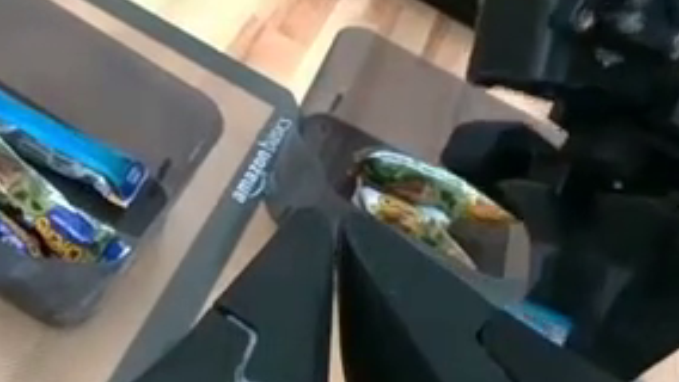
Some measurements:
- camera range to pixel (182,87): 444 millimetres
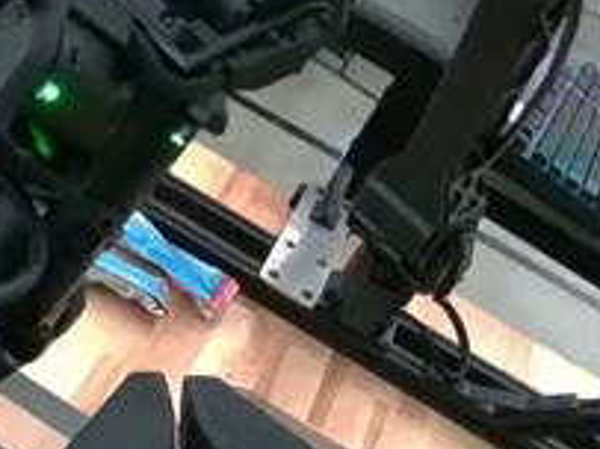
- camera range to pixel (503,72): 625 millimetres
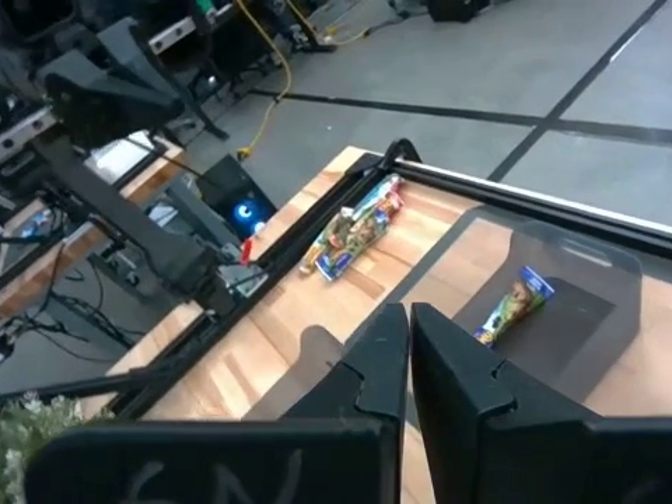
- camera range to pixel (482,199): 646 millimetres
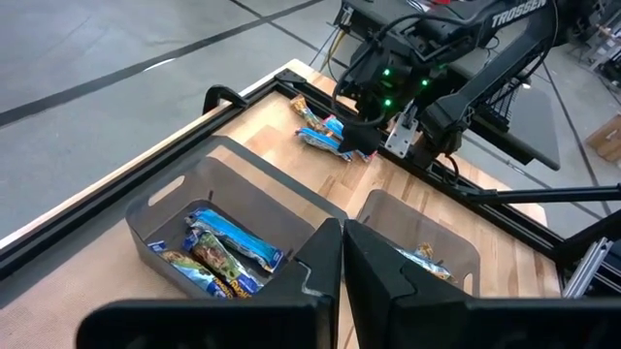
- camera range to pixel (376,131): 493 millimetres
